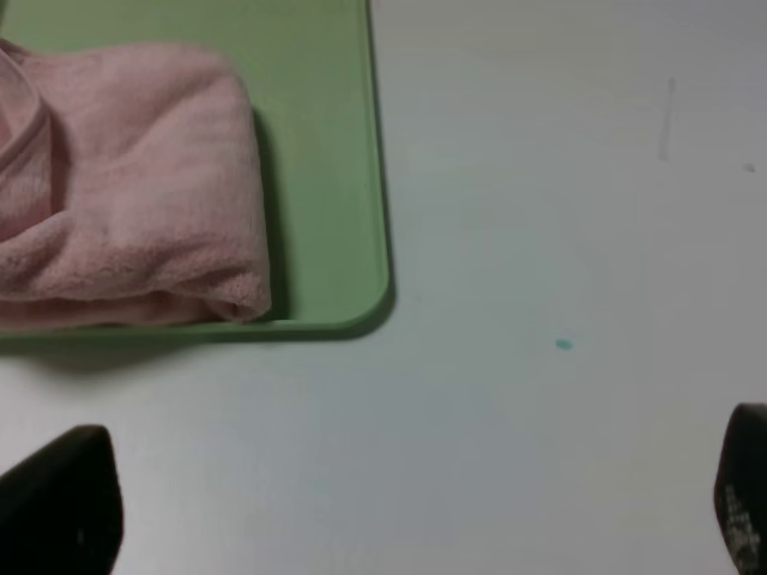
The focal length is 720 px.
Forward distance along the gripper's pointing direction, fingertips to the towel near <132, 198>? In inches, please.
around 10.3 inches
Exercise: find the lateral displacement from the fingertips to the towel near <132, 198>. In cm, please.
left: 13.3 centimeters
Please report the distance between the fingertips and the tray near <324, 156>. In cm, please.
around 37.7 centimeters
